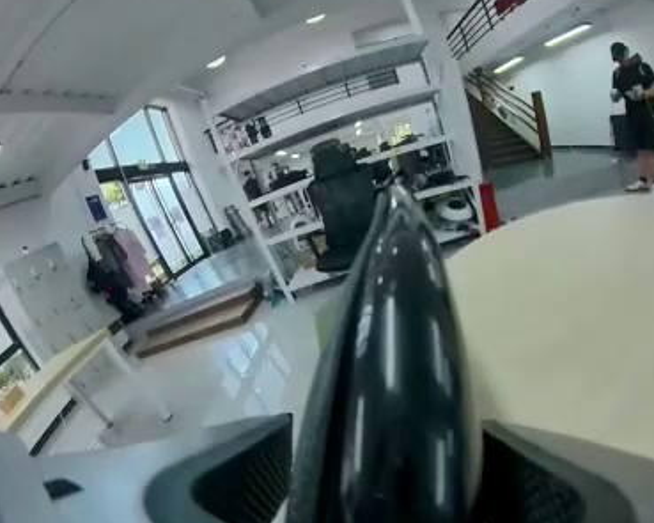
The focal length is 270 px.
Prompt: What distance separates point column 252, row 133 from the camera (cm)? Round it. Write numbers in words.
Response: Two hundred twenty-seven centimetres

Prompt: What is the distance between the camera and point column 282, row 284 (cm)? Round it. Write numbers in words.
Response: Two hundred fifty-eight centimetres

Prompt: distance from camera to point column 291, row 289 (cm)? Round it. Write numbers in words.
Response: Two hundred fifty-nine centimetres

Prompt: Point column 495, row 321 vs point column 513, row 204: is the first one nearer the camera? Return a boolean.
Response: True

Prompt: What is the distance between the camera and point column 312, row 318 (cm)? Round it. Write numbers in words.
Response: Two hundred seventeen centimetres

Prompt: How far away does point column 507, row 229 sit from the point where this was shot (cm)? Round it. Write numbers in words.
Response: Fifty centimetres

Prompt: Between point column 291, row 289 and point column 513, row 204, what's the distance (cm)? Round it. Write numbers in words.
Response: Two hundred sixty-four centimetres

